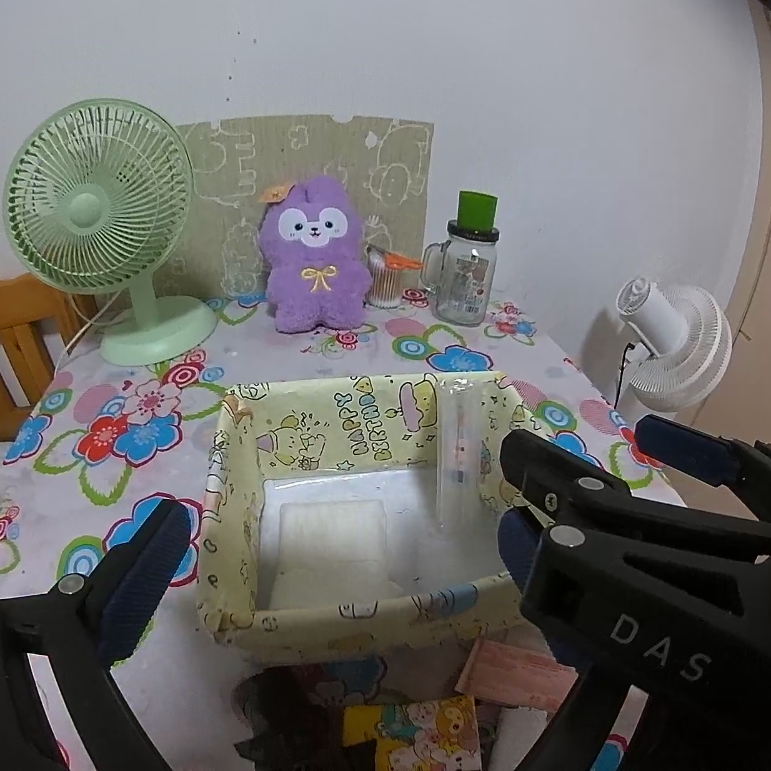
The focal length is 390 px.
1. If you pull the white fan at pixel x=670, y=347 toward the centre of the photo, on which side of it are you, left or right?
left
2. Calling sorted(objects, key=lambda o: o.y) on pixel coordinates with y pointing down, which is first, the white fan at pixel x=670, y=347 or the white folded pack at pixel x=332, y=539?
the white fan
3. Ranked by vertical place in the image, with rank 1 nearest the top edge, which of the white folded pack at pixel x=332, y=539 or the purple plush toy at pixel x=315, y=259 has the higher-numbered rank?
the white folded pack
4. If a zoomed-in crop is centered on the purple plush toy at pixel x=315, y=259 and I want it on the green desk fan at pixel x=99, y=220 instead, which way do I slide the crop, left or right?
left
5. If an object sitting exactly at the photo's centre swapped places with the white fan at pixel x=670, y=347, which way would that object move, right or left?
right
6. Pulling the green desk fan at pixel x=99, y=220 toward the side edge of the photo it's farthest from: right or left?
right
